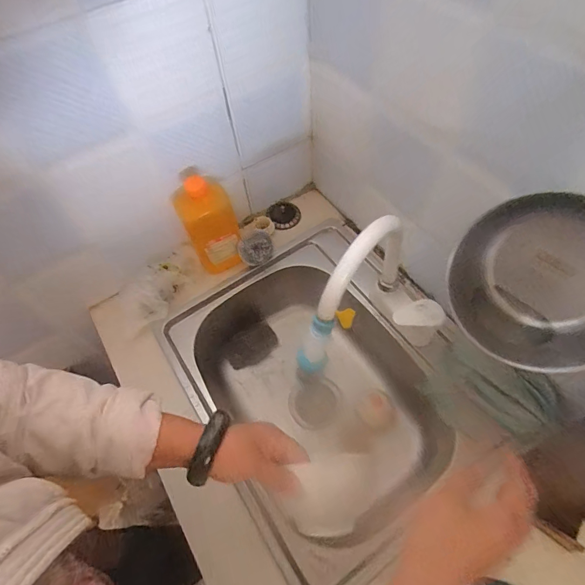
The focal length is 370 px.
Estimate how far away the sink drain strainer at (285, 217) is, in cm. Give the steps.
Edge pixels: (266, 215), (301, 215)
Actual size ≈ 7.4 cm
Size in pixels = 301 − 266 = 35 px
Depth = focal length × actual size / size in pixels = 370 × 7.4 / 35 = 78.2 cm
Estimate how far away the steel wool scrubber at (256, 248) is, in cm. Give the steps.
Edge pixels: (255, 229), (255, 266)
Actual size ≈ 7.1 cm
Size in pixels = 266 − 229 = 37 px
Depth = focal length × actual size / size in pixels = 370 × 7.1 / 37 = 71.0 cm
